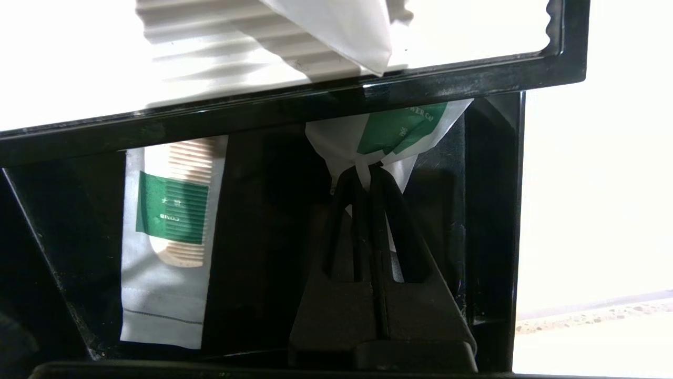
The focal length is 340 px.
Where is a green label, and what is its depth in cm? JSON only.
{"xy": [171, 199], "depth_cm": 14.4}
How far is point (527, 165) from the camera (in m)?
0.166
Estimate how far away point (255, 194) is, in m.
0.149
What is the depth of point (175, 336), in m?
0.171
